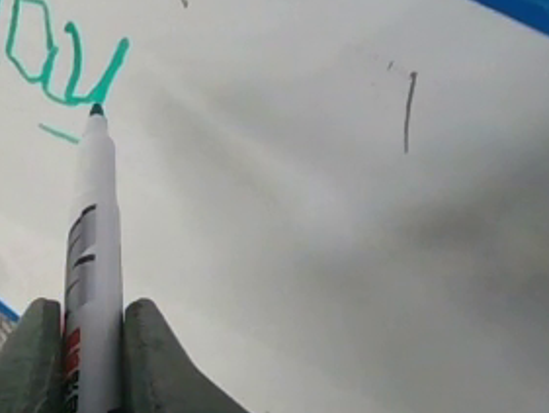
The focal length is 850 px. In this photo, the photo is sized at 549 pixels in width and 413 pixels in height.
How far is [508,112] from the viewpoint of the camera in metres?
0.16

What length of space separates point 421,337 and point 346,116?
5.9cm

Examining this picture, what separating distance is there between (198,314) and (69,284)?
11.3cm

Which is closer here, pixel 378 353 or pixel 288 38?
pixel 288 38

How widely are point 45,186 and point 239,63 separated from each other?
0.10 metres

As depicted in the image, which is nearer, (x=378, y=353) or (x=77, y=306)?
(x=77, y=306)

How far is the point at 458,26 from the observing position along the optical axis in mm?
158

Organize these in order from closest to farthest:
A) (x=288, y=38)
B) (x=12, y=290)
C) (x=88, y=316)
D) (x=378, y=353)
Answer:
(x=88, y=316) < (x=288, y=38) < (x=378, y=353) < (x=12, y=290)

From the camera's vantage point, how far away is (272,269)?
220 mm

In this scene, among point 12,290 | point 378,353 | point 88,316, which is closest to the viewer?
point 88,316

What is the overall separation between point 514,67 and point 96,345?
8.8 centimetres

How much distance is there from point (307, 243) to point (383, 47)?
57 mm

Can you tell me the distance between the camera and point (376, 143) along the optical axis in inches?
7.12

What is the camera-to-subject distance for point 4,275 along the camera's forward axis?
12.16 inches

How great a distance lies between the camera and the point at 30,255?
0.29m

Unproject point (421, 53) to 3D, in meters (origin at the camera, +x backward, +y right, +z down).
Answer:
(-0.164, 0.026, -0.028)

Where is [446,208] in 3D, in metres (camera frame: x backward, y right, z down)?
(-0.183, 0.034, 0.000)

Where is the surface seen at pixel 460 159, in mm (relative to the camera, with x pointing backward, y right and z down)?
(-174, 34, -9)

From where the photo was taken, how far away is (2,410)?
0.09 metres

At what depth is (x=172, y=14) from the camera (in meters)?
0.19

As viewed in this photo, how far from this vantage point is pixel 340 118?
0.596ft

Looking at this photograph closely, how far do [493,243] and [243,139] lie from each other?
0.190ft

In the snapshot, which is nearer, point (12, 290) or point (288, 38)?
point (288, 38)
